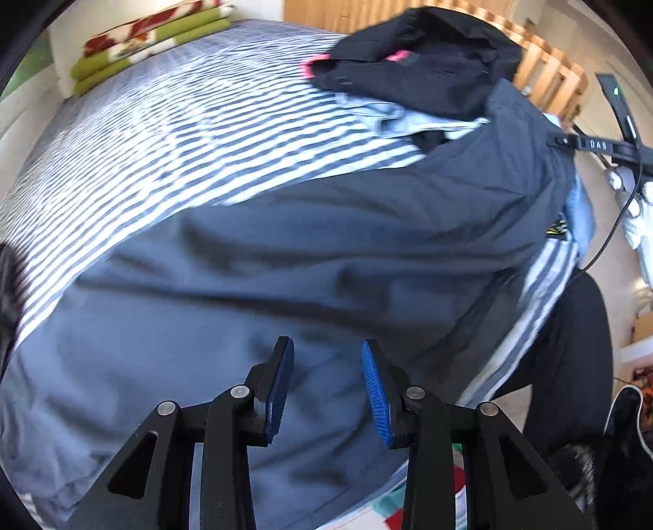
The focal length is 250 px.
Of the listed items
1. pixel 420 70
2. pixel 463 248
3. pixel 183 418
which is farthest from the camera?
pixel 420 70

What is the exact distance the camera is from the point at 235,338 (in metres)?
0.143

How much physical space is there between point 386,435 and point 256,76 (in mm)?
561

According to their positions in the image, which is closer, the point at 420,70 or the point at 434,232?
the point at 434,232

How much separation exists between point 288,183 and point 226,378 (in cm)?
19.0

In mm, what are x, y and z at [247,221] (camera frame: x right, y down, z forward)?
(-58, -40, 172)

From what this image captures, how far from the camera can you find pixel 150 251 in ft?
0.502

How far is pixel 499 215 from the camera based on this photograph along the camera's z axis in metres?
0.215

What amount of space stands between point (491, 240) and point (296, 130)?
262 mm

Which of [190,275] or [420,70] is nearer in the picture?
[190,275]

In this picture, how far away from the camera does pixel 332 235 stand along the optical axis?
179 millimetres

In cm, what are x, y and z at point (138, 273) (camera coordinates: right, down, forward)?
(-13.9, -0.3, 14.7)

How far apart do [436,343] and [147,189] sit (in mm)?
332

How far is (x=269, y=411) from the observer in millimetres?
65

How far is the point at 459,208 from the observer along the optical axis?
20.5 centimetres

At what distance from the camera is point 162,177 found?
0.236 meters

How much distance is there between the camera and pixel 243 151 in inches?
10.17

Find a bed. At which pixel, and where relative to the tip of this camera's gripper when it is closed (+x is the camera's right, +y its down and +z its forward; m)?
(172, 135), offset (-0.224, -0.240, 0.139)
